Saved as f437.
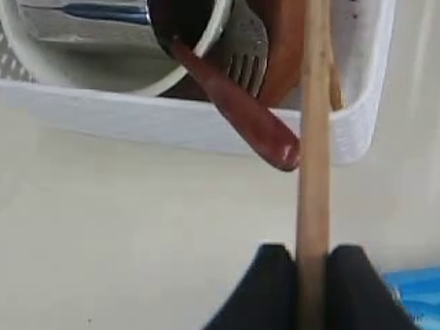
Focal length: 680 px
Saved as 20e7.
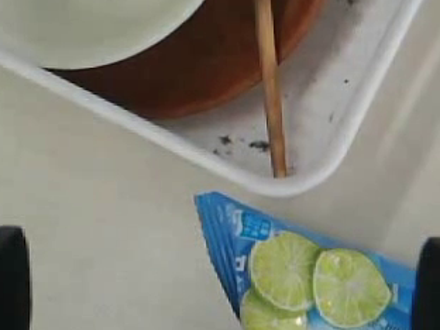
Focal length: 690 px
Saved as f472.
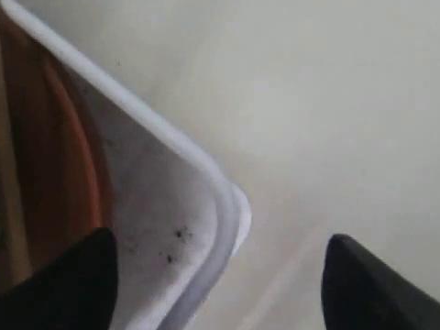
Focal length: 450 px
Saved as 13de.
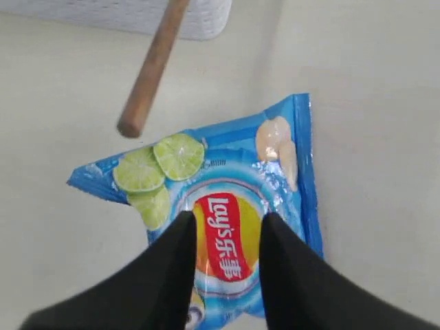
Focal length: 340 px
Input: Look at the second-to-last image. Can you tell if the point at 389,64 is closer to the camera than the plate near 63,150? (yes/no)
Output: no
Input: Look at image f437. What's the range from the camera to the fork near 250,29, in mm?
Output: Maybe 338 mm.
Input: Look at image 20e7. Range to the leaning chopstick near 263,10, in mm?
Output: 235 mm from the camera.
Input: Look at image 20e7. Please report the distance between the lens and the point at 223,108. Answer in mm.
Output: Its depth is about 279 mm.
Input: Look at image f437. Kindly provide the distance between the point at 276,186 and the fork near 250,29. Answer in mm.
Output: Approximately 83 mm.
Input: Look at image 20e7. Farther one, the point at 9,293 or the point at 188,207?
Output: Farther: the point at 188,207
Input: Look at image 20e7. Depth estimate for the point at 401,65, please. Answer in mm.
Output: Around 279 mm.
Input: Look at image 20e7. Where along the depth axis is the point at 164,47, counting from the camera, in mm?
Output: 258 mm or so.
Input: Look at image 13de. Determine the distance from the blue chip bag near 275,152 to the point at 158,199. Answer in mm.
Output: I get 70 mm.
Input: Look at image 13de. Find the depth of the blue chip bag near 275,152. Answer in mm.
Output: 192 mm.
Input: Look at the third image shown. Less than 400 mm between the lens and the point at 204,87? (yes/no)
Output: yes
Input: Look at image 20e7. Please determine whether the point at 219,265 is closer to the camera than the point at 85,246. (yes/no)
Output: yes
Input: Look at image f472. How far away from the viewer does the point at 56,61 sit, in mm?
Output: 139 mm.
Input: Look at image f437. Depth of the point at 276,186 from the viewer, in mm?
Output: It's about 357 mm away.
